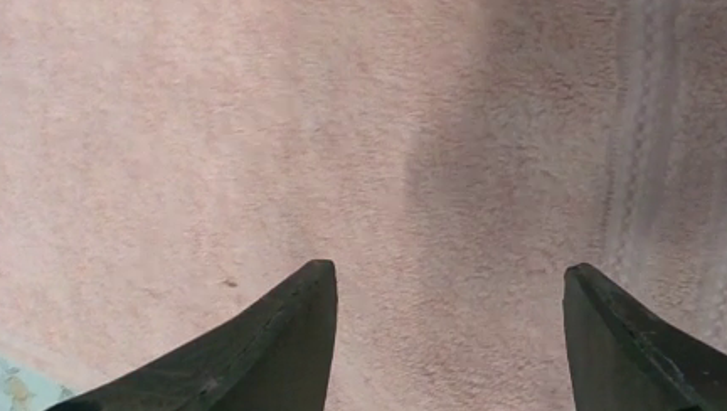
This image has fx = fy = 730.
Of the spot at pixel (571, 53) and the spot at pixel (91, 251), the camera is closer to the spot at pixel (571, 53).
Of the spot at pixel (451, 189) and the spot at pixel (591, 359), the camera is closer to the spot at pixel (591, 359).
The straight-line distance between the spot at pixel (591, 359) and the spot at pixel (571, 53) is 2.7 in.
